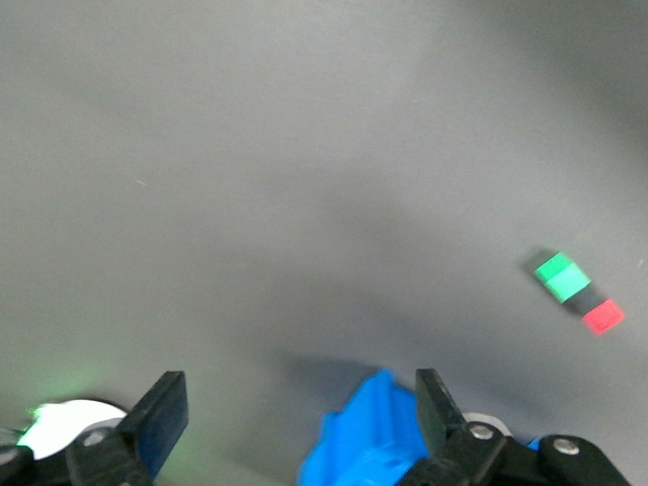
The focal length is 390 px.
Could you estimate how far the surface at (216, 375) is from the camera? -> Its depth is about 0.585 m.
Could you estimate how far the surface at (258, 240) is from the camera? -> Its depth is about 0.496 m.
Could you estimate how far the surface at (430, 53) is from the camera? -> Its depth is about 0.402 m.
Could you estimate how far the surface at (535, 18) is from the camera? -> Its depth is about 0.383 m.
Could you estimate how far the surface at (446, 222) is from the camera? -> Its depth is about 0.470 m.
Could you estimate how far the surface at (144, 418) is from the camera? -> Its depth is about 0.117 m.
